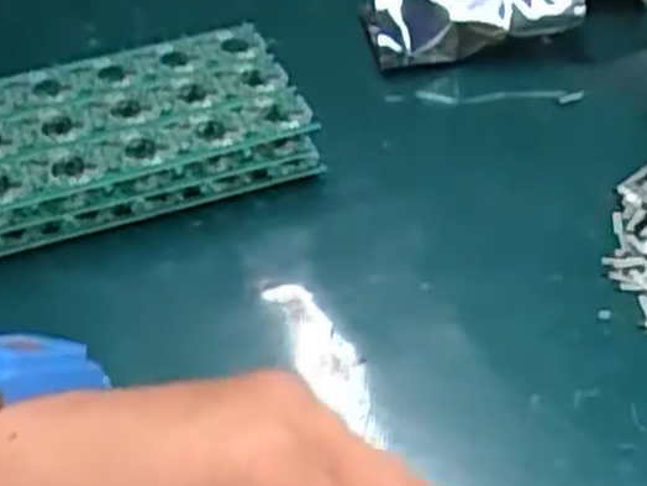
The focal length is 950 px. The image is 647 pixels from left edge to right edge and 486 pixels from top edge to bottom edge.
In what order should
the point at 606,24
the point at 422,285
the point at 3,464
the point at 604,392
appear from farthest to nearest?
the point at 606,24 → the point at 422,285 → the point at 604,392 → the point at 3,464

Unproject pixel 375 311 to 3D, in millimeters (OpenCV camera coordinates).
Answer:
(23, 29, 409)

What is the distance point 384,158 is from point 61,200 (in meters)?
0.157

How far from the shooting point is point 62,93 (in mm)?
512

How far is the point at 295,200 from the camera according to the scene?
46.5 centimetres

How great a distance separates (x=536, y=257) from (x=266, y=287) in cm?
12.1

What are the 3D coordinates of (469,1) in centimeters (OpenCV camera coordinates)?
(8.8, -14.4, 56.9)

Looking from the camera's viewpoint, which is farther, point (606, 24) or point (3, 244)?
point (606, 24)

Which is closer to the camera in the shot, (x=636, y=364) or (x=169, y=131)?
(x=636, y=364)

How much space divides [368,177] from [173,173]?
93 millimetres

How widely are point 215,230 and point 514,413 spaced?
0.571 feet

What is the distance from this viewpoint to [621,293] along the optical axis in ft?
1.307

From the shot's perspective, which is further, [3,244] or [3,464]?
[3,244]

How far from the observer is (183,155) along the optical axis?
464mm

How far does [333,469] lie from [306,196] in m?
0.265

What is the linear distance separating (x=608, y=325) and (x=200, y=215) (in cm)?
19.8

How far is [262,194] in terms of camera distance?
471 millimetres

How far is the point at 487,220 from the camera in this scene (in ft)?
1.396

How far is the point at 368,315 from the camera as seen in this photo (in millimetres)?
408

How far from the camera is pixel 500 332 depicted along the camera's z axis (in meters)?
0.386

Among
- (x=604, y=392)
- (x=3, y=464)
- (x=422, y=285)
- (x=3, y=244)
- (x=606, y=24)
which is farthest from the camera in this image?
(x=606, y=24)

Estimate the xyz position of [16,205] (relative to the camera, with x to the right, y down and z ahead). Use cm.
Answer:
(-13.6, -1.6, 44.3)

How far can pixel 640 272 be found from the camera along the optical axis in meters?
0.402
